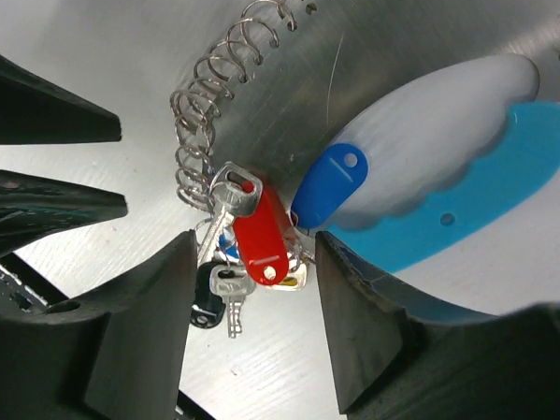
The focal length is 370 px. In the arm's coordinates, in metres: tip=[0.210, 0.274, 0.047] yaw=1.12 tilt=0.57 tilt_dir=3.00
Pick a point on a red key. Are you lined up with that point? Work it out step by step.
Red key: at (259, 232)
Where the gripper would land: (263, 221)
Error right in the image ≈ -0.001 m
Error up in the image ≈ -0.005 m
Image right, in the arm's axes = (cos(yaw), sin(yaw)) = (cos(1.12), sin(1.12)) = (0.436, 0.900)
Image up, in the arm's axes = (-sin(yaw), cos(yaw)) = (-0.900, 0.436)
Move = error right × image right + error up × image up = -0.001 × (0.436, 0.900) + (-0.005) × (-0.900, 0.436) = (0.004, -0.003) m
New position = tip + move = (0.210, 0.274) + (0.004, -0.003) = (0.214, 0.271) m
Length of the move = √(0.004² + (-0.003)²) = 0.005 m
Lined up (within 0.02 m)? 0.005 < 0.02, so yes
